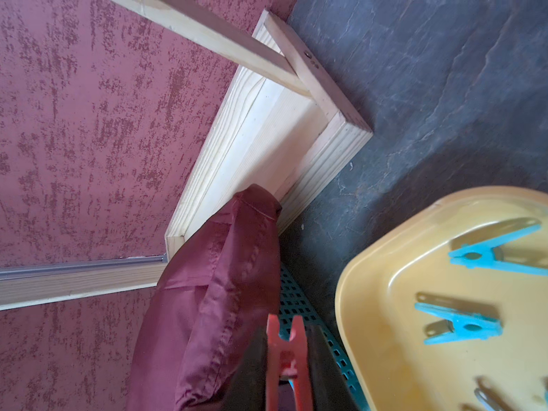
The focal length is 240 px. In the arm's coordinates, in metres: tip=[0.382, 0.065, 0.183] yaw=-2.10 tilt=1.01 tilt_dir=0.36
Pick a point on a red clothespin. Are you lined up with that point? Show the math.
Red clothespin: pixel (286, 363)
Going straight down, the gripper lands at: (438, 284)
Error right in the image: about 0.017 m (measured parallel to the ground, though from here the point appears left of the landing spot)
Error up in the image: about 0.003 m
Image right, in the arm's axes = (cos(yaw), sin(yaw)) = (cos(-2.10), sin(-2.10)) = (-0.505, -0.863)
Image up, in the arm's axes = (-sin(yaw), cos(yaw)) = (0.863, -0.505)
Move = error right * image right + error up * image up = 0.017 * (-0.505, -0.863) + 0.003 * (0.863, -0.505) = (-0.006, -0.016) m
New position = tip + move = (0.382, 0.065) + (-0.006, -0.016) = (0.376, 0.049) m
Length of the move = sqrt((-0.006)^2 + (-0.016)^2) = 0.017 m
Lined up (within 0.02 m)? 0.017 < 0.02, so yes
